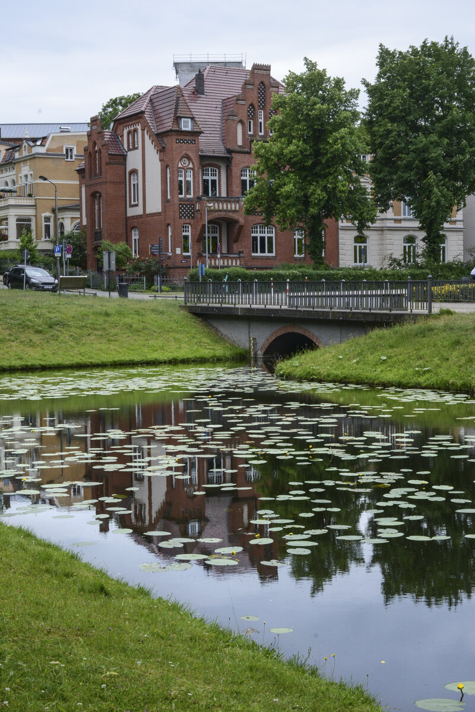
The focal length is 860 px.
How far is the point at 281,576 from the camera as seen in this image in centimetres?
708

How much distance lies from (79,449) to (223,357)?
21.4 meters

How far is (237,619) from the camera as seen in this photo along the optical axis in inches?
243

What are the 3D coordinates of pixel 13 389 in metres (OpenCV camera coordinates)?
(-5.90, 0.88, 22.66)

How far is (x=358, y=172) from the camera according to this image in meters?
49.6

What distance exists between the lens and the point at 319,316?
2819 cm

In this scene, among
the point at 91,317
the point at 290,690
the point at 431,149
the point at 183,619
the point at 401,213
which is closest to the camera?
the point at 290,690

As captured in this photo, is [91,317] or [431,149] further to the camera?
[431,149]

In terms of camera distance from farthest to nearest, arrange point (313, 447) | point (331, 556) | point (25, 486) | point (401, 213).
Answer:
point (401, 213) → point (313, 447) → point (25, 486) → point (331, 556)

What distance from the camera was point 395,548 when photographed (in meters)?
7.71

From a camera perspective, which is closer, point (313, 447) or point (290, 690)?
point (290, 690)

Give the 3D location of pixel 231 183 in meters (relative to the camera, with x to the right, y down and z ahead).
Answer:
(-0.39, -12.03, 59.84)

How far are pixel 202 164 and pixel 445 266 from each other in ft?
60.1

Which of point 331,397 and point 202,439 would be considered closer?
point 202,439

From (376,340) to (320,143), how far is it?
86.8 ft

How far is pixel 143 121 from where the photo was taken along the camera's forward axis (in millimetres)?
59281

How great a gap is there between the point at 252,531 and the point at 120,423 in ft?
25.6

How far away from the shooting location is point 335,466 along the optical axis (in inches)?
448

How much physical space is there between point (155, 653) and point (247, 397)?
14.8 m

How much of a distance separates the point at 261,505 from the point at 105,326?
26.5 meters

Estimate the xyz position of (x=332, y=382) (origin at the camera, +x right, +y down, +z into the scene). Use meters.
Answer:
(2.62, 0.73, 23.62)

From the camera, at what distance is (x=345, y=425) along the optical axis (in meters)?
15.0

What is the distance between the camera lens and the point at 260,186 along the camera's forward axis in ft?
163
